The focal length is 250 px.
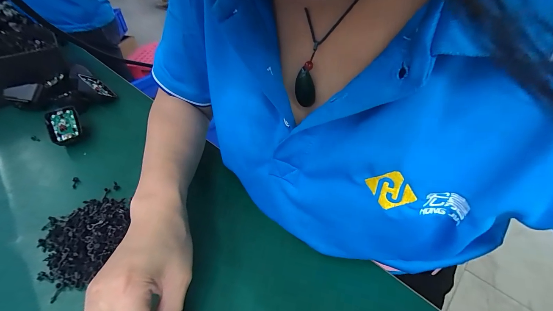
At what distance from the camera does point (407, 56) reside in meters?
0.119

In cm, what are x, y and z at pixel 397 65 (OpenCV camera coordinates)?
(5.8, -4.4, 12.3)

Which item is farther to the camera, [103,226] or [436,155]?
[103,226]

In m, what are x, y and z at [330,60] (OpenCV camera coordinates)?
(0.035, -0.061, 0.164)

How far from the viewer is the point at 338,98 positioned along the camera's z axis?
148 millimetres

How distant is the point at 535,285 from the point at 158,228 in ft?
4.058

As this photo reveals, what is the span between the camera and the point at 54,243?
0.269m

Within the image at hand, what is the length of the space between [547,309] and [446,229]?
1096 mm

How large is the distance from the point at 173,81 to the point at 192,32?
0.076m

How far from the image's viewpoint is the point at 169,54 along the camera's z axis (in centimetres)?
29.8

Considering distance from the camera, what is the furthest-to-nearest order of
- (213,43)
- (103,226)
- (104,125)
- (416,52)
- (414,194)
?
(104,125) → (103,226) → (213,43) → (414,194) → (416,52)

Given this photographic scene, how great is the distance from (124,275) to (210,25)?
20.2cm

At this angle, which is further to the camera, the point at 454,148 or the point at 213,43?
the point at 213,43

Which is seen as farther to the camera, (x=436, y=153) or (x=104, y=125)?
(x=104, y=125)

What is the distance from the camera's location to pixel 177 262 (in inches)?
7.77

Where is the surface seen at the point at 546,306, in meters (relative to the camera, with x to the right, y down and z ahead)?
(0.879, 0.489, 0.823)

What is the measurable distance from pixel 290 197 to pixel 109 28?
3.696ft

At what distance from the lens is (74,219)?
0.294 metres

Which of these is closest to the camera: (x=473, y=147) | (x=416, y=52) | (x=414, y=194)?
(x=416, y=52)

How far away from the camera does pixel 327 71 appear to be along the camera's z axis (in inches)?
6.70

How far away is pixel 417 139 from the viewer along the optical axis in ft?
0.472

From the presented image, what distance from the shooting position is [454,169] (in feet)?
0.477

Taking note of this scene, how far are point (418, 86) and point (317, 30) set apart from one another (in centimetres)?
7.6
